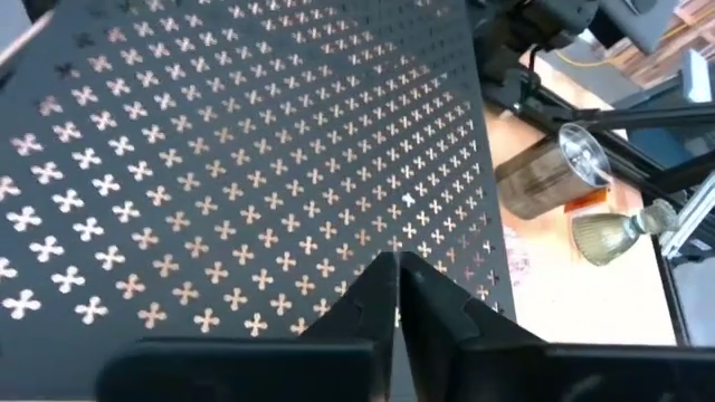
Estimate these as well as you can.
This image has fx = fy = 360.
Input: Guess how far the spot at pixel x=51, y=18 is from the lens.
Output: 5.1 in or so.
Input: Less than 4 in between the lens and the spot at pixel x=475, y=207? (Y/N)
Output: N
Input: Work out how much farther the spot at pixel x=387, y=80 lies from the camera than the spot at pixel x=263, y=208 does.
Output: 2.4 in behind.
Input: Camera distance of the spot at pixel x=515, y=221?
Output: That's 16.4 in.
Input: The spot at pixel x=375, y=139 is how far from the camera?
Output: It's 7.1 in away.
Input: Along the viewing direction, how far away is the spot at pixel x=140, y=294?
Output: Roughly 4.4 in.
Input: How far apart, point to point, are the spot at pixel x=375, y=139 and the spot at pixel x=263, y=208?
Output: It comes to 2.7 in.
